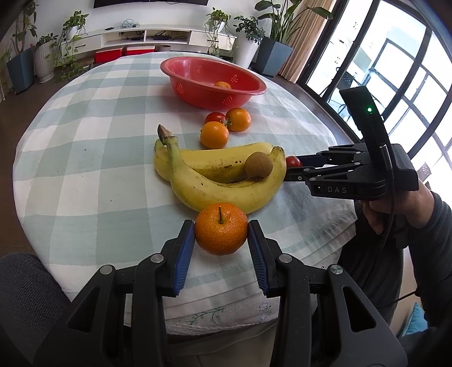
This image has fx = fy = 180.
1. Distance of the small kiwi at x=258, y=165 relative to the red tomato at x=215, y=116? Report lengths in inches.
4.3 inches
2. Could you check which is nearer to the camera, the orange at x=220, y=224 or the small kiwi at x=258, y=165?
the orange
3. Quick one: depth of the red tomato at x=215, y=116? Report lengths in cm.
23.8 centimeters
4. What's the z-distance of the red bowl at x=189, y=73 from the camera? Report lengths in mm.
322 millimeters
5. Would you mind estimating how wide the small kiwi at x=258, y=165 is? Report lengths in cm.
2.9 centimeters
